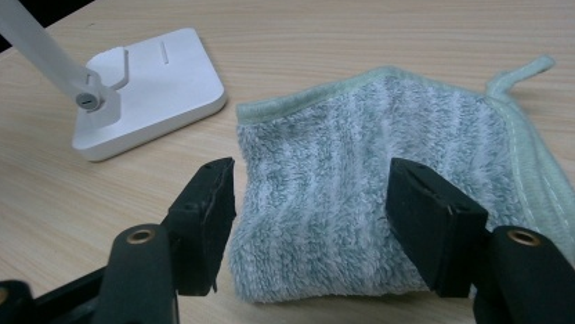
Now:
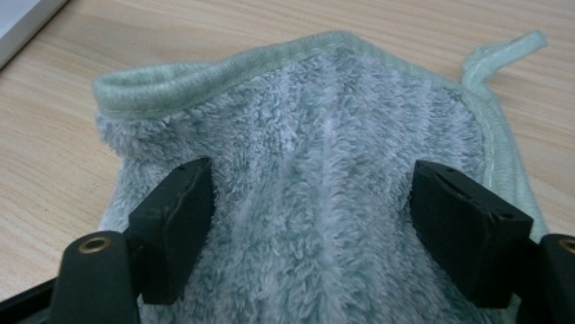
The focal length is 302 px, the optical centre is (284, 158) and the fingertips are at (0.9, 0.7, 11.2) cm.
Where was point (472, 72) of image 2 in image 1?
[494, 87]
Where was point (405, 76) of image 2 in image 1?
[439, 91]
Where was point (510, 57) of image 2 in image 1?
[525, 74]
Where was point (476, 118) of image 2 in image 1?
[497, 112]
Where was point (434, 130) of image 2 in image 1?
[464, 123]
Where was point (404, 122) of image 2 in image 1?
[439, 121]
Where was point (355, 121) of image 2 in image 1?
[403, 120]
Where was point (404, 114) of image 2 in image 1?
[439, 116]
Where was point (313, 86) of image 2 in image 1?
[371, 101]
